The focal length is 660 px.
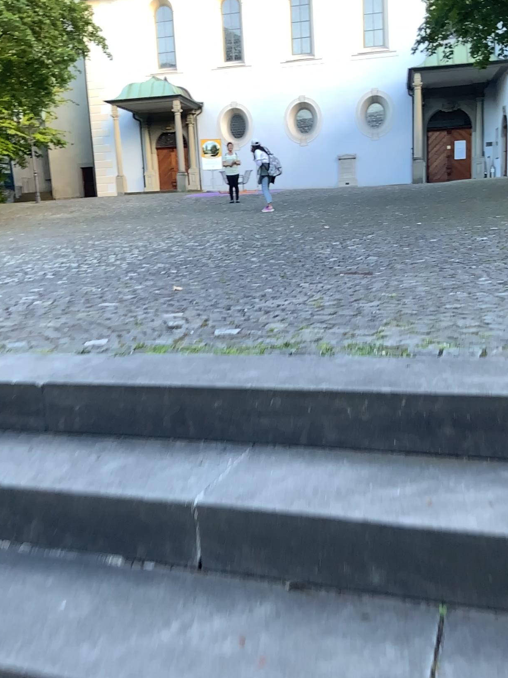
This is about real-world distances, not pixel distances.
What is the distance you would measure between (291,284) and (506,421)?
2.52 metres

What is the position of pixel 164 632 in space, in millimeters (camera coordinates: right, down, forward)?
(-156, 510, 1162)

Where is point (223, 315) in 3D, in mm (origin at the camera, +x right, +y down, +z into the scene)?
(-139, -107, 2989)

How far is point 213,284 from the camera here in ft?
13.1

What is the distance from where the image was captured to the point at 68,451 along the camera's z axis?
5.42 feet

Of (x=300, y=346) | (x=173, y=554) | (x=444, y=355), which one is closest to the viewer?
(x=173, y=554)

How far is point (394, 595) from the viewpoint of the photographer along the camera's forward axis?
1184mm

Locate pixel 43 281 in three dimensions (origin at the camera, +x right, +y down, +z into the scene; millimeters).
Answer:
(-1489, -409, 4674)

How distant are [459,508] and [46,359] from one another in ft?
4.60

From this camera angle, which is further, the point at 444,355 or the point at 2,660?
the point at 444,355

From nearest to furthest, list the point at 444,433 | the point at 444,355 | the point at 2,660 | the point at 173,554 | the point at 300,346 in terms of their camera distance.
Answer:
the point at 2,660 → the point at 173,554 → the point at 444,433 → the point at 444,355 → the point at 300,346

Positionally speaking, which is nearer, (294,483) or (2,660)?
(2,660)

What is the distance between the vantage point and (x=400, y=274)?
12.7 ft

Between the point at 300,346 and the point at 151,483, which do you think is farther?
the point at 300,346

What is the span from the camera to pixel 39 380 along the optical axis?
1840 millimetres

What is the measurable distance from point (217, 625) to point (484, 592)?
0.46 m

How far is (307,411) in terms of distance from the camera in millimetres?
1532

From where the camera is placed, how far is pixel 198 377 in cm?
175

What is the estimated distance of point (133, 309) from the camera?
3.35 metres

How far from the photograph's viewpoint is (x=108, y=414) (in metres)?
1.72

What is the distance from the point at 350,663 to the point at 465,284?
8.80 ft

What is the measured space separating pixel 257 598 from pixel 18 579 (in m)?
0.51

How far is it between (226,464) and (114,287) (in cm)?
285
